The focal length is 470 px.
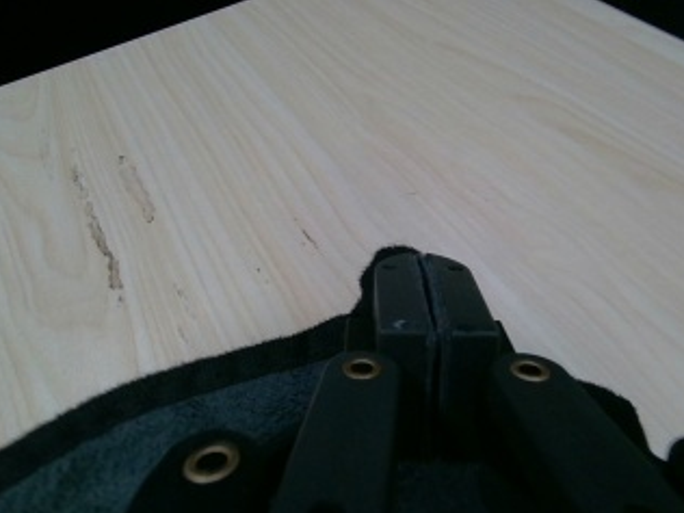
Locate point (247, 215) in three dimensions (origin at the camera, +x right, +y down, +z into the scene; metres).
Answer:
(-0.044, -0.020, 0.227)

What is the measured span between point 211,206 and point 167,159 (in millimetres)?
48

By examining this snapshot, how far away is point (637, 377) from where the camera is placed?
6.29 inches

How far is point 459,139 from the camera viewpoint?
24.2 centimetres

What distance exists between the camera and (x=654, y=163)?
21.8 cm

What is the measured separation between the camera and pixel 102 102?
0.296 m

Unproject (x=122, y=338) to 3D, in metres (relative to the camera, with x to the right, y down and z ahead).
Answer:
(-0.088, 0.033, 0.194)

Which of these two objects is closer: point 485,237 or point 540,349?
point 540,349

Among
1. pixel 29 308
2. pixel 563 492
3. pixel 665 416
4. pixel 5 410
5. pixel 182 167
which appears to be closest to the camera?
pixel 563 492

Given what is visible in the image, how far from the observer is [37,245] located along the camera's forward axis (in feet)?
0.756

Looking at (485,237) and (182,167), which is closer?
(485,237)

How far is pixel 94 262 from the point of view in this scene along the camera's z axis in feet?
0.721

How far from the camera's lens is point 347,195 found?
22.7cm

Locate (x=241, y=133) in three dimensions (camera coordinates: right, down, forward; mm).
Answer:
(-55, -68, 264)

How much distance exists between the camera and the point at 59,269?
220mm

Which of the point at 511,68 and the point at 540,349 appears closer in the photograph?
the point at 540,349

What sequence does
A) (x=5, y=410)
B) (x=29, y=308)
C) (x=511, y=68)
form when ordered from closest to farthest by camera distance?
(x=5, y=410), (x=29, y=308), (x=511, y=68)

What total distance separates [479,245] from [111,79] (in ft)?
0.854

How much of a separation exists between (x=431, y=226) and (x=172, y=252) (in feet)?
0.388

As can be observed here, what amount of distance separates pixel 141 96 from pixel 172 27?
0.083 meters

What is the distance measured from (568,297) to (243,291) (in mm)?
133

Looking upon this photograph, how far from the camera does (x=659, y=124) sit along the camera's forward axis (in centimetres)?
23.4

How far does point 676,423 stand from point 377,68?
0.781ft
